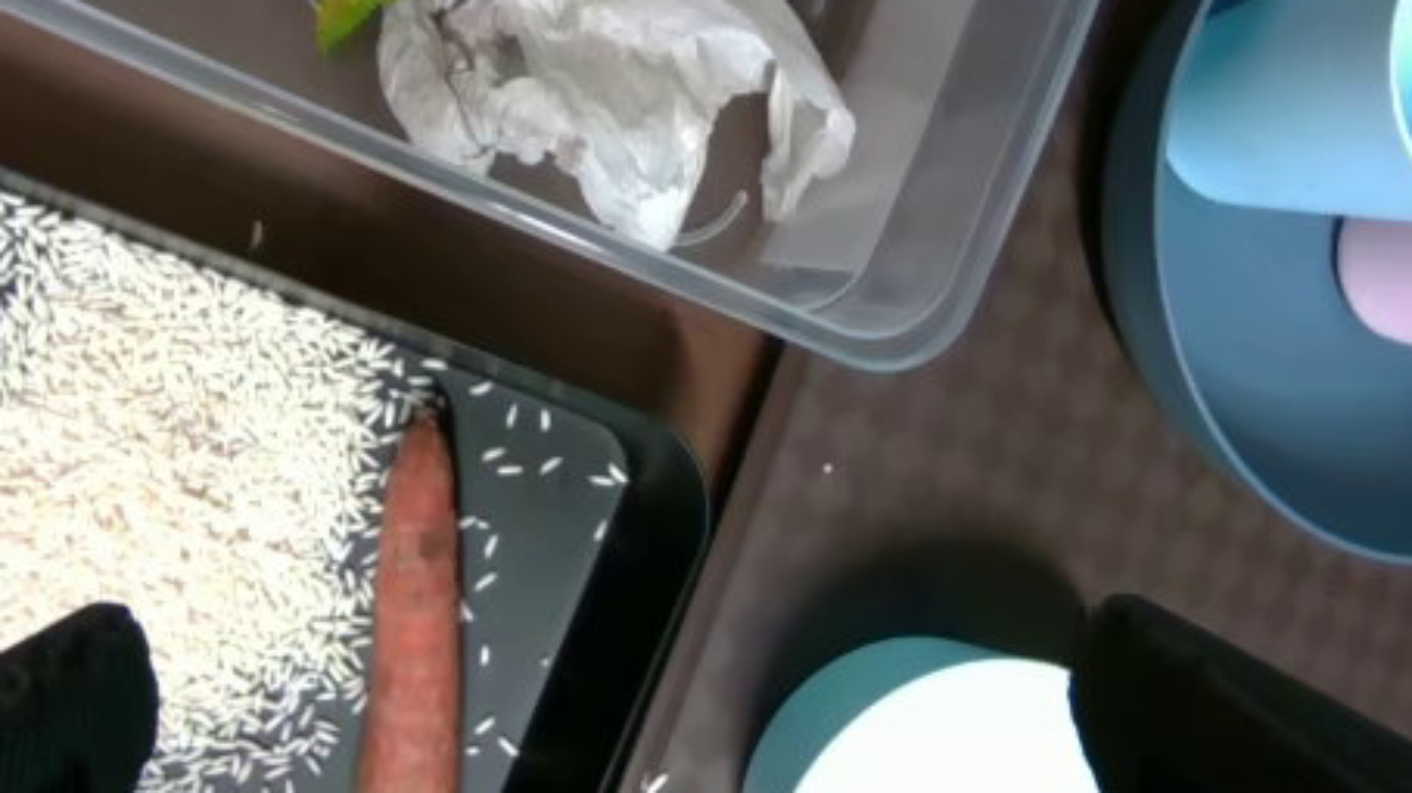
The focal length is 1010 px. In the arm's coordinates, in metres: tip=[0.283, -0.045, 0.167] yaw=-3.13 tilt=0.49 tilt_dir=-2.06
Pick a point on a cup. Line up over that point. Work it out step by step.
Cup: at (1382, 94)
Going straight down, the gripper lands at: (436, 402)
Offset right in the picture ≈ 0.207 m
Offset up in the picture ≈ 0.078 m
Picture right, in the arm's axes = (cos(yaw), sin(yaw)) = (cos(-3.13), sin(-3.13)) = (-1.000, -0.012)
Picture up, in the arm's axes = (-sin(yaw), cos(yaw)) = (0.012, -1.000)
Move = offset right × picture right + offset up × picture up = 0.207 × (-1.000, -0.012) + 0.078 × (0.012, -1.000) = (-0.206, -0.080) m
Goal = tip + move = (0.283, -0.045) + (-0.206, -0.080) = (0.077, -0.125) m
Distance to move = √((-0.206)² + (-0.080)²) = 0.221 m
Lined up before moving (within 0.02 m)? 0.221 ≥ 0.02, so no
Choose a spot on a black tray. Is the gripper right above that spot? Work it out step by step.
Black tray: at (580, 604)
Going straight down, the gripper lands at: (436, 402)
Offset right in the picture ≈ 0.038 m
Offset up in the picture ≈ -0.056 m
Picture right, in the arm's axes = (cos(yaw), sin(yaw)) = (cos(-3.13), sin(-3.13)) = (-1.000, -0.012)
Picture up, in the arm's axes = (-sin(yaw), cos(yaw)) = (0.012, -1.000)
Move = offset right × picture right + offset up × picture up = 0.038 × (-1.000, -0.012) + (-0.056) × (0.012, -1.000) = (-0.039, 0.056) m
Goal = tip + move = (0.283, -0.045) + (-0.039, 0.056) = (0.244, 0.011) m
Distance to move = √((-0.039)² + 0.056²) = 0.068 m
Lined up (within 0.02 m)? 0.068 ≥ 0.02, so no
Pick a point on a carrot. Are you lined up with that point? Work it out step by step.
Carrot: at (405, 782)
Going straight down, the gripper lands at: (436, 402)
Offset right in the picture ≈ -0.009 m
Offset up in the picture ≈ -0.090 m
Picture right, in the arm's axes = (cos(yaw), sin(yaw)) = (cos(-3.13), sin(-3.13)) = (-1.000, -0.012)
Picture up, in the arm's axes = (-sin(yaw), cos(yaw)) = (0.012, -1.000)
Move = offset right × picture right + offset up × picture up = -0.009 × (-1.000, -0.012) + (-0.090) × (0.012, -1.000) = (0.008, 0.090) m
Goal = tip + move = (0.283, -0.045) + (0.008, 0.090) = (0.291, 0.045) m
Distance to move = √(0.008² + 0.090²) = 0.090 m
Lined up (within 0.02 m)? 0.090 ≥ 0.02, so no
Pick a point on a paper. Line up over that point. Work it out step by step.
Paper: at (601, 20)
Going straight down, the gripper lands at: (436, 402)
Offset right in the picture ≈ 0.029 m
Offset up in the picture ≈ 0.089 m
Picture right, in the arm's axes = (cos(yaw), sin(yaw)) = (cos(-3.13), sin(-3.13)) = (-1.000, -0.012)
Picture up, in the arm's axes = (-sin(yaw), cos(yaw)) = (0.012, -1.000)
Move = offset right × picture right + offset up × picture up = 0.029 × (-1.000, -0.012) + 0.089 × (0.012, -1.000) = (-0.028, -0.089) m
Goal = tip + move = (0.283, -0.045) + (-0.028, -0.089) = (0.255, -0.134) m
Distance to move = √((-0.028)² + (-0.089)²) = 0.093 m
Lined up before moving (within 0.02 m)? 0.093 ≥ 0.02, so no
